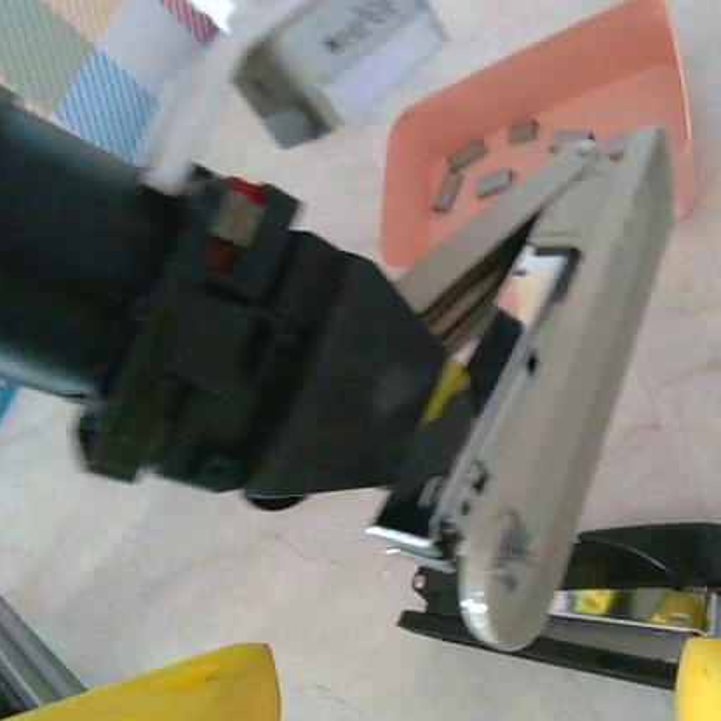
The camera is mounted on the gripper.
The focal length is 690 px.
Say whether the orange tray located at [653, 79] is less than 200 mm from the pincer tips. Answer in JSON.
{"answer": false}
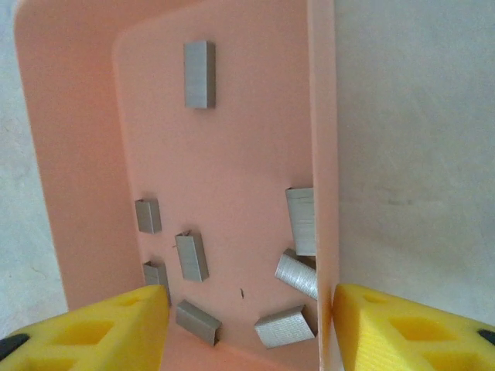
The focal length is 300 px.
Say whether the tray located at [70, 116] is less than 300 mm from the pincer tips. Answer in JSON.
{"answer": true}
